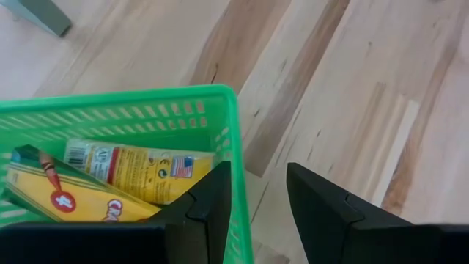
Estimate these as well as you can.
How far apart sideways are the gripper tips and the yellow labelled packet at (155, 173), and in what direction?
Best guess: 0.060 m left.
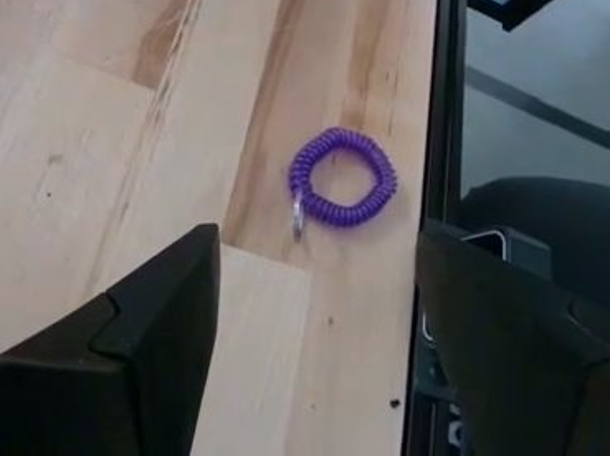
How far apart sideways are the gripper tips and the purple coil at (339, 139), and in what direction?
Best guess: 0.023 m right.
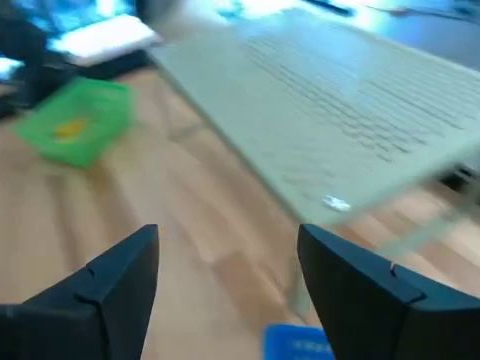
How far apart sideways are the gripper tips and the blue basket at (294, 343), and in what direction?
Best guess: 0.052 m right.
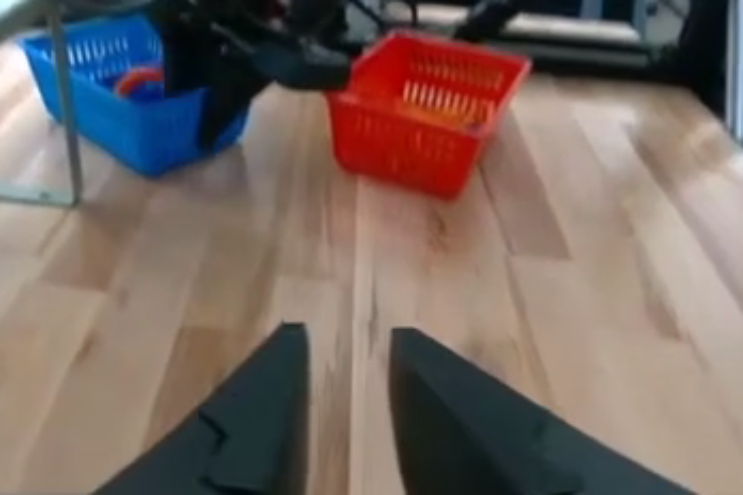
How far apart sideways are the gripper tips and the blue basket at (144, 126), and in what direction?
Best guess: 0.103 m left.
